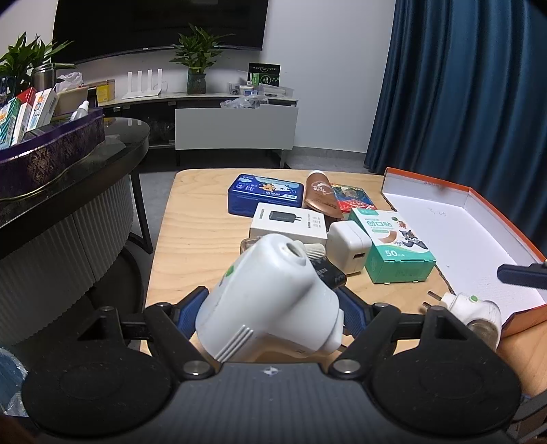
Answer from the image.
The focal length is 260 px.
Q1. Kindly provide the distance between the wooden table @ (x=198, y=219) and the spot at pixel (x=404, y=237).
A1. Looks like 9.3 inches.

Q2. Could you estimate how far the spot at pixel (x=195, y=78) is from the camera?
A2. Its depth is about 45.2 inches.

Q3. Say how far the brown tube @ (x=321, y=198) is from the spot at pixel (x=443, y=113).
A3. About 53.6 inches apart.

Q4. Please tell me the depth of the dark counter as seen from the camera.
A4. That's 8.9 inches.

